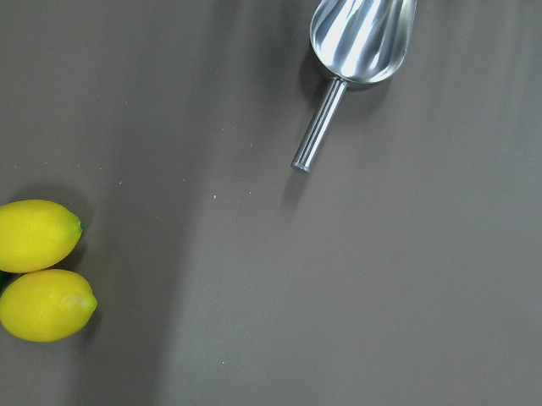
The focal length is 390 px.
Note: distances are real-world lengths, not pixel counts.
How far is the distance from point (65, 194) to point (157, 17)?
20.5 cm

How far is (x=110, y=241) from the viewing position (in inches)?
15.96

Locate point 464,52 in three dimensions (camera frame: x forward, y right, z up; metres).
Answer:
(0.420, 0.207, 0.161)

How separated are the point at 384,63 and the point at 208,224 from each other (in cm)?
24.0

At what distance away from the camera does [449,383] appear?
429 mm

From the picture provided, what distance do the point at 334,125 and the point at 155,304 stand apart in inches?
10.49

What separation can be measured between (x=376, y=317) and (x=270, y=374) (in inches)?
5.07

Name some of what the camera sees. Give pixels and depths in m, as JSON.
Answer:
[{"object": "metal scoop", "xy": [359, 33], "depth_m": 0.390}]

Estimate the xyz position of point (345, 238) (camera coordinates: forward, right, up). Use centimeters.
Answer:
(41.9, 7.8, -3.9)

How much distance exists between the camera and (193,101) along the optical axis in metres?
0.41

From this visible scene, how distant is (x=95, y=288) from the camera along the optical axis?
15.97 inches

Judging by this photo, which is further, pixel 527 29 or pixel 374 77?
pixel 527 29

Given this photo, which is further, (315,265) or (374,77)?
(315,265)

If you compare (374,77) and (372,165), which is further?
(372,165)

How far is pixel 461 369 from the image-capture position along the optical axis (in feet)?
1.41

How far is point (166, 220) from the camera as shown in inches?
16.07

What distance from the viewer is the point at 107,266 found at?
0.41m

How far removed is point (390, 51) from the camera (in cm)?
38.6
